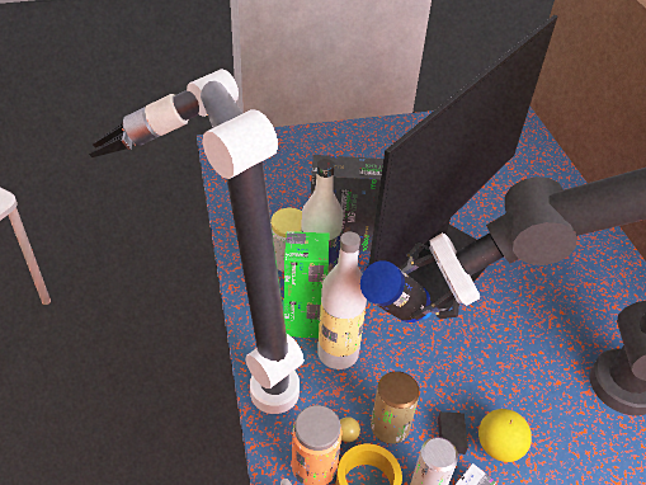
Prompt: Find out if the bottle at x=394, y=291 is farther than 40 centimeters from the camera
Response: yes

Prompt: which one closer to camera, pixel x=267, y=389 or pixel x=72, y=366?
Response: pixel x=267, y=389

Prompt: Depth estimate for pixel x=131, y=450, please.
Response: 192.7 centimeters

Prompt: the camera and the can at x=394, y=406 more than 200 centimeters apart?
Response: no

